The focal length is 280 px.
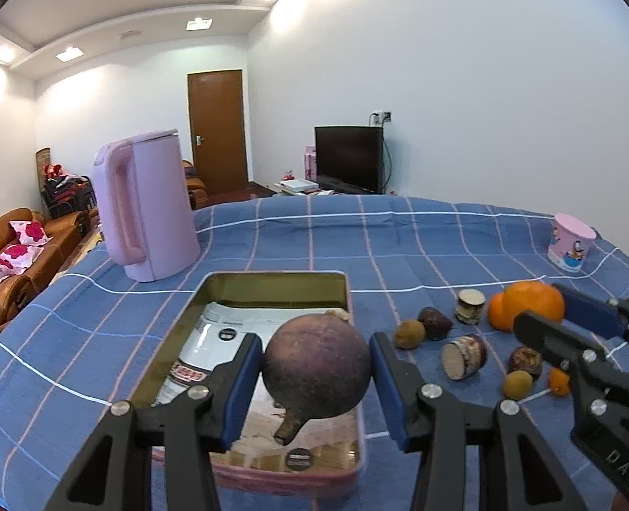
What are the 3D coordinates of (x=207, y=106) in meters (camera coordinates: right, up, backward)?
(-1.605, 2.277, -3.473)

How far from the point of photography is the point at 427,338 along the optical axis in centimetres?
24.0

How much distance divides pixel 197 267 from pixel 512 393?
41.8 cm

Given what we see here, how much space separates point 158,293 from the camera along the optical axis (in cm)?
32.1

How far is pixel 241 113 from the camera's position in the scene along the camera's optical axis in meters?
3.782

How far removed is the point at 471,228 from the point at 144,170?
527mm

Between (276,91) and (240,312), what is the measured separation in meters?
3.270

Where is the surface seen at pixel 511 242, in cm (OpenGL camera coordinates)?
(37.6, 3.0, -42.0)

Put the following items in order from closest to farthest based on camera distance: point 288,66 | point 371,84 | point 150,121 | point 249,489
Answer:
point 249,489 < point 371,84 < point 288,66 < point 150,121

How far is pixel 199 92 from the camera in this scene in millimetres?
3319

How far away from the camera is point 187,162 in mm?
3324

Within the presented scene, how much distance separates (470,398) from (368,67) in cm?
200.2

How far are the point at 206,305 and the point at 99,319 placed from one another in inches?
6.38

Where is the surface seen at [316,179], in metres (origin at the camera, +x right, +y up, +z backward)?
(0.015, 0.647, -2.261)

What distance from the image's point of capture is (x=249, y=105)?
3.701 meters

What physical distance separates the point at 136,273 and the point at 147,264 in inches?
1.17

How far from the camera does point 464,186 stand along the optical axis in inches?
48.86

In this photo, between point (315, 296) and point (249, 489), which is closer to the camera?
point (249, 489)

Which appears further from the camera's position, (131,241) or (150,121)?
(150,121)

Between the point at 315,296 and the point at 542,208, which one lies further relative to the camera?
the point at 542,208

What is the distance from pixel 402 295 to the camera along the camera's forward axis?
0.308m

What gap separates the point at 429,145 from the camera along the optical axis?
1366 millimetres

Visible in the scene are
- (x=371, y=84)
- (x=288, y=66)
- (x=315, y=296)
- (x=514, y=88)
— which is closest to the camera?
(x=315, y=296)
